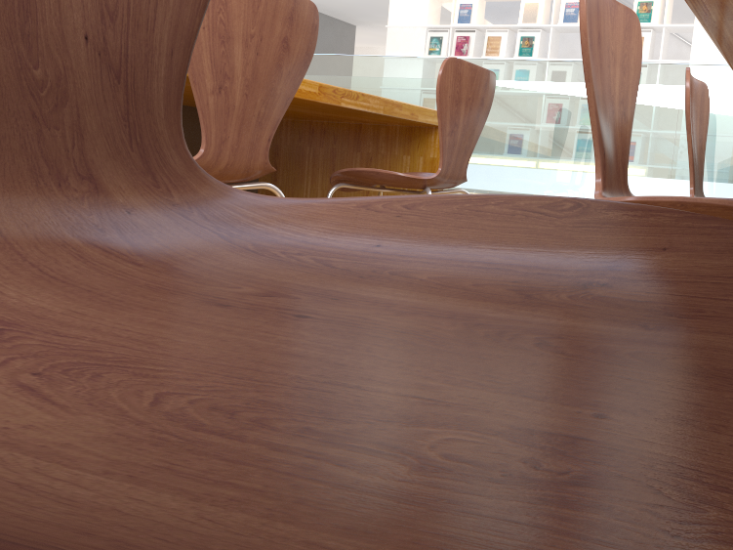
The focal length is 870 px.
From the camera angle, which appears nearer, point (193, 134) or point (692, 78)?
point (692, 78)

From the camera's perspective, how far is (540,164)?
289 cm

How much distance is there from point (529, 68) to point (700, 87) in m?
0.77

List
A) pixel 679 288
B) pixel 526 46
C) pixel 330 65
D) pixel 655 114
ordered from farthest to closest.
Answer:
pixel 526 46 → pixel 330 65 → pixel 655 114 → pixel 679 288

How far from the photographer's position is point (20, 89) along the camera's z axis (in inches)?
11.2

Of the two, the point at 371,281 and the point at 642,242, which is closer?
the point at 371,281

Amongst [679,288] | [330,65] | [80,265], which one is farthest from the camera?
[330,65]

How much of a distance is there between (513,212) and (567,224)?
3cm

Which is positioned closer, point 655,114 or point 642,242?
point 642,242

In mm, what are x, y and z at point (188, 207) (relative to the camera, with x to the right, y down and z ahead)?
(-71, -27, 346)

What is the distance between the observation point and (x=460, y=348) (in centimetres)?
22

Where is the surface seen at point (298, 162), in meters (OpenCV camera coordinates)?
(-0.25, -0.41, 3.15)

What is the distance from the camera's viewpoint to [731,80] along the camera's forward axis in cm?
264

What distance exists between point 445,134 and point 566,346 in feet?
6.61

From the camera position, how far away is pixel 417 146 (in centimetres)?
292

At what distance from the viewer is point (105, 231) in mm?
298

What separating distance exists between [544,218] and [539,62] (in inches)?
103

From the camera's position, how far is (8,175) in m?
0.28

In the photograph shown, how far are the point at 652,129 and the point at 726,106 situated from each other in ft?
0.73

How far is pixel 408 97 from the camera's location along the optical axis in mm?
3052

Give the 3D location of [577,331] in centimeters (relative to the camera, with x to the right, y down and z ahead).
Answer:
(6, 2, 25)

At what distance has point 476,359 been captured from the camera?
0.68ft
